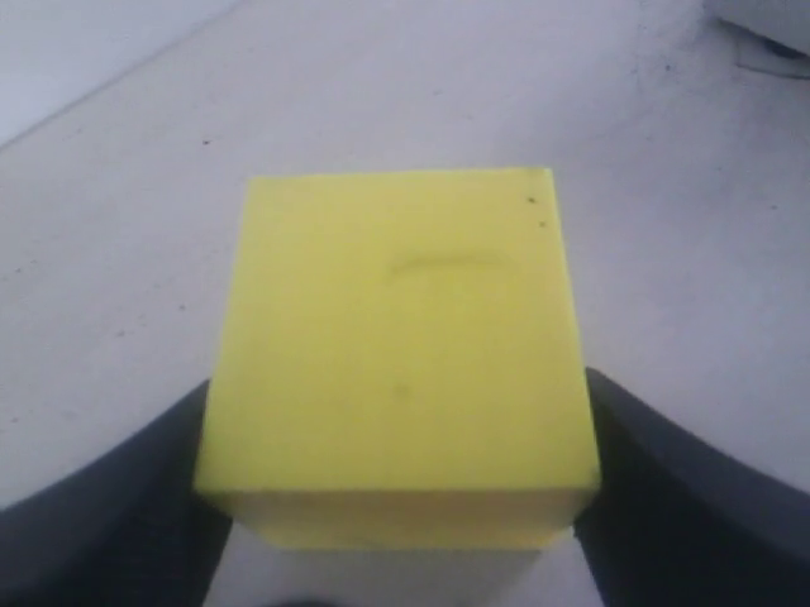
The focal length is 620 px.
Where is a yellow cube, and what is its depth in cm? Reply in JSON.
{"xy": [399, 343], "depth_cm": 10.1}
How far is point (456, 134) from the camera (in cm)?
21.8
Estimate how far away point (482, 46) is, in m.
0.241
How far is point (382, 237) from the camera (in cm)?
11.3
